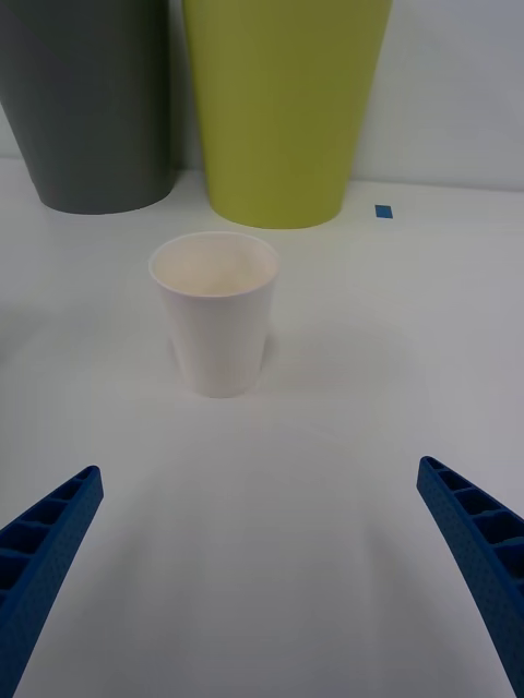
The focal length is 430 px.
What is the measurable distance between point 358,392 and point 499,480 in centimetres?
9.1

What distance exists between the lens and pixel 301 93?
36.5cm

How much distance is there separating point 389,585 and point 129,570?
0.373ft

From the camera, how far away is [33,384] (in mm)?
271

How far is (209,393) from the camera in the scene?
0.876 feet

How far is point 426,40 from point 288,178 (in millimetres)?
244

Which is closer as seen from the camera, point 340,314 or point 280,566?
point 280,566

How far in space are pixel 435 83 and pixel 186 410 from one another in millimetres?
494

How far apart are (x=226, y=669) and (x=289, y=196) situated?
39.1 cm

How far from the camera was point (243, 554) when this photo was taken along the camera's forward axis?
0.194 meters

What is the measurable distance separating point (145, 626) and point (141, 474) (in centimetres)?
7.2

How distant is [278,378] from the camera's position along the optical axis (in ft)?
0.927

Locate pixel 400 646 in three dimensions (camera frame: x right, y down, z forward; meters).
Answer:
(0.055, 0.117, 0.168)

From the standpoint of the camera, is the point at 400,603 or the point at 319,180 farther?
the point at 319,180

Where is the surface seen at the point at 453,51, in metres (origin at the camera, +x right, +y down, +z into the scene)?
(0.218, -0.337, 0.479)

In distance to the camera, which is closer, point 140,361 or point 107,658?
point 107,658

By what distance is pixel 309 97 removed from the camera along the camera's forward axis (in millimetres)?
369

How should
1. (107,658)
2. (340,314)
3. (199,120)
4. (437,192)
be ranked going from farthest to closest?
(437,192) > (199,120) > (340,314) > (107,658)

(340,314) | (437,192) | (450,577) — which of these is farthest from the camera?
(437,192)

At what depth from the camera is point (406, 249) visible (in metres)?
0.431

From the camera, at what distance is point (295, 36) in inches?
13.04

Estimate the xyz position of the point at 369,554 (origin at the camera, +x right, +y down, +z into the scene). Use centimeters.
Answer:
(5.0, 9.4, 19.5)

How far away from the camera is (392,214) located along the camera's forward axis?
49.5cm
